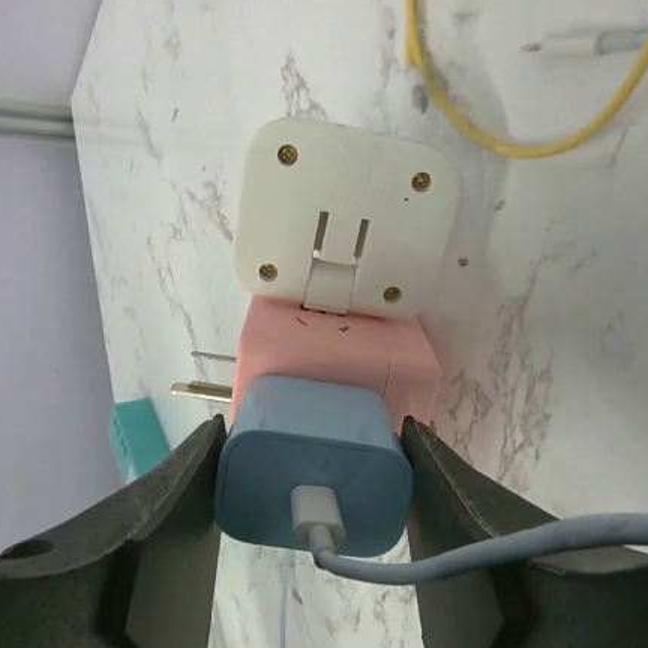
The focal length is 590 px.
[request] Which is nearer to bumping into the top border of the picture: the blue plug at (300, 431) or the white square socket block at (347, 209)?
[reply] the white square socket block
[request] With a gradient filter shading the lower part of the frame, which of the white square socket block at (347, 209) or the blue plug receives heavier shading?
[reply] the blue plug
